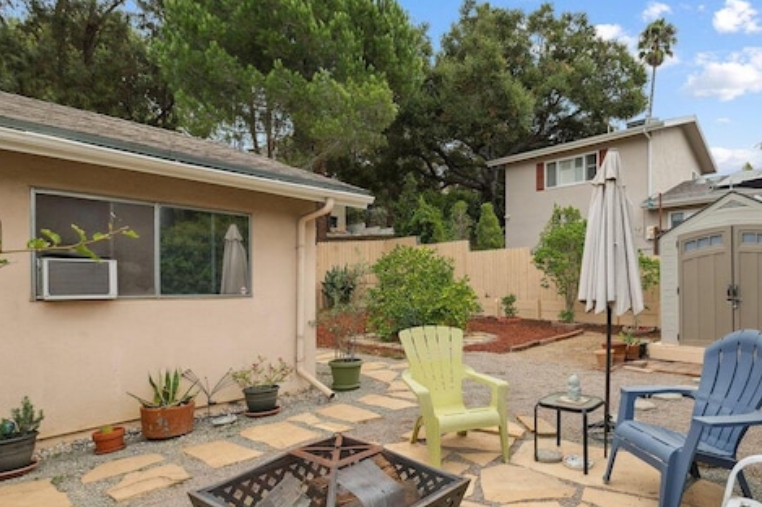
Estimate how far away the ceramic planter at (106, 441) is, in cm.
399.2
